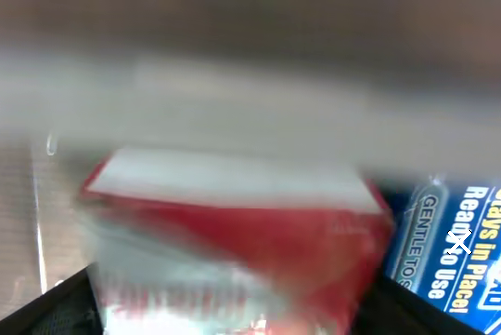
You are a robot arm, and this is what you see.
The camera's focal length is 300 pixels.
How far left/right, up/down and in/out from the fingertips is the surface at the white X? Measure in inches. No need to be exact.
Right by 3 inches, then up by 1 inch, then back by 0 inches.
